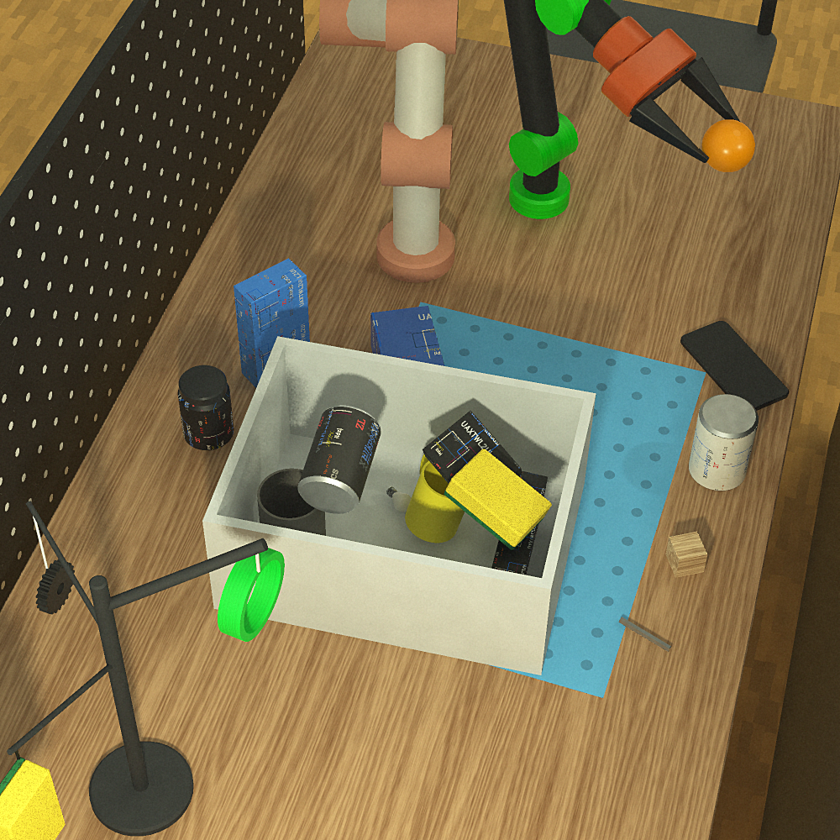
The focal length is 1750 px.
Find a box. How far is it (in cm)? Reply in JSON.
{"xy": [270, 314], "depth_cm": 225.6}
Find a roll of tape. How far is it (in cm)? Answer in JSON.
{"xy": [261, 600], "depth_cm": 173.6}
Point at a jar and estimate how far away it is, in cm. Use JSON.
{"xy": [205, 407], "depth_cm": 220.6}
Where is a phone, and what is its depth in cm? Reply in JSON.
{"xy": [734, 364], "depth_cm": 237.2}
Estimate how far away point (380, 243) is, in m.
2.485
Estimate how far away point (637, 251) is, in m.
2.531
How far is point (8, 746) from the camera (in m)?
1.976
